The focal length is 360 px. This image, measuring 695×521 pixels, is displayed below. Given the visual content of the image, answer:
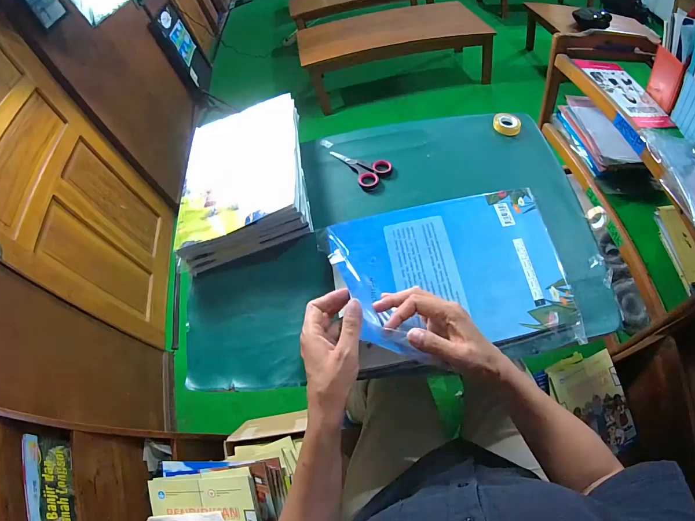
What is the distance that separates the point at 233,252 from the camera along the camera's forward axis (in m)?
0.50

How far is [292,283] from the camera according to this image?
0.49 m

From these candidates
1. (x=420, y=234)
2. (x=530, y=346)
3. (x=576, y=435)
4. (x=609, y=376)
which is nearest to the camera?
(x=576, y=435)

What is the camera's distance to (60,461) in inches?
18.43

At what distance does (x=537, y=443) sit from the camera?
309 mm

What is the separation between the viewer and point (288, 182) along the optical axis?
48.9 centimetres

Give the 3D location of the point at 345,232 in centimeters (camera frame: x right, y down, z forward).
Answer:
(-0.3, -3.8, 48.5)

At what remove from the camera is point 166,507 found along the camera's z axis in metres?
0.44

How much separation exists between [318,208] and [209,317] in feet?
0.75

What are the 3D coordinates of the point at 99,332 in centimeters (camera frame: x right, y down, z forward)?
(-80.3, 21.0, 92.8)

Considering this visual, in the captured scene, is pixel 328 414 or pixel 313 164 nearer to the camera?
pixel 328 414

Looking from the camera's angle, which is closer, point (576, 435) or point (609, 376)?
point (576, 435)

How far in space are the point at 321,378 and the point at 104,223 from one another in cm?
117.8

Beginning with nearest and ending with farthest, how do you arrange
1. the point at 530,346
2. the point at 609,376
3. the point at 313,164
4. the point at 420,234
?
1. the point at 530,346
2. the point at 420,234
3. the point at 313,164
4. the point at 609,376

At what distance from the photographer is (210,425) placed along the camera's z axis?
1204mm

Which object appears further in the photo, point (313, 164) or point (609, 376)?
point (609, 376)

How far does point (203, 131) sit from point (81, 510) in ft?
2.68

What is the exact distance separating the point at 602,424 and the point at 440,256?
0.76 meters

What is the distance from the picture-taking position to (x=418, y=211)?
48.0 cm

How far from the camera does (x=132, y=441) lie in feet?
2.27

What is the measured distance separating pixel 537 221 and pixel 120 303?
125.3 cm

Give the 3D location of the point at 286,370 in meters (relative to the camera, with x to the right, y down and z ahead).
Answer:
(-0.077, 0.137, 0.429)

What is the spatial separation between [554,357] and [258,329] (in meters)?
1.01
